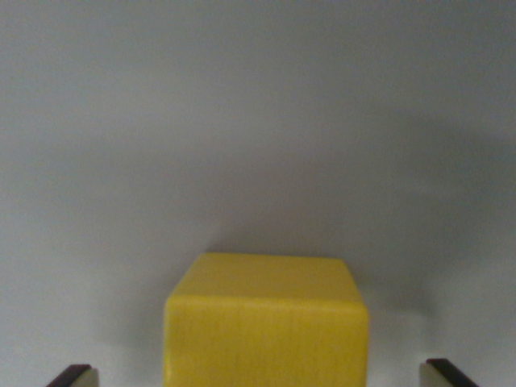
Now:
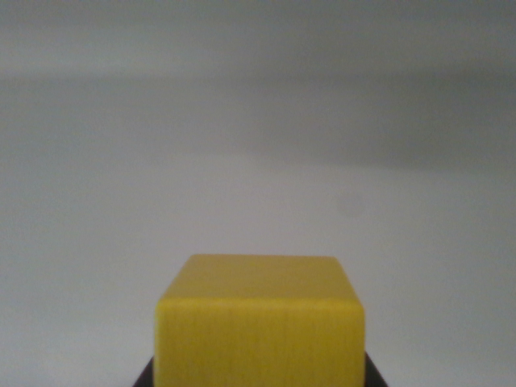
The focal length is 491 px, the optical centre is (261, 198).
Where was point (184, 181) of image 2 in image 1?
[114, 139]
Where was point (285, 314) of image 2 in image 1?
moved
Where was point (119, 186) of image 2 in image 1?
out of view
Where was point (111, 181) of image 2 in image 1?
out of view
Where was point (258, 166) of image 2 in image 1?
[249, 112]
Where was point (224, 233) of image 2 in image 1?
[188, 234]
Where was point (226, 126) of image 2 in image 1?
[189, 37]
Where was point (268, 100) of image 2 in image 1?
out of view
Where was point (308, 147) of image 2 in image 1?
[340, 75]
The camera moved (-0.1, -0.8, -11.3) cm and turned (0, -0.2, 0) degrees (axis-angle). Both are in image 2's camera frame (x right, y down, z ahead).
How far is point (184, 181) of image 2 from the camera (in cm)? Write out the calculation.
In image 1: (114, 139)
Lens distortion: small
Without the rotation = (114, 139) rotated by (0, 0.2, 0) degrees = (116, 139)
Parallax in x = 116 - 184 = -68 px
Pixels from centre = 116 - 261 = -145 px
Depth = (focal length * move right - pixels from centre * move ahead) / parallax = (491 * (-0.1) - (-145) * (-11.3)) / (-68) = (-49.1 - 1638.5) / (-68) = -1687.6 / (-68) = 24.8 cm
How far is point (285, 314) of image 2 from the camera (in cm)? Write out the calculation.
In image 1: it moved, so can't triangulate
Depth by eye: about 9.0 cm
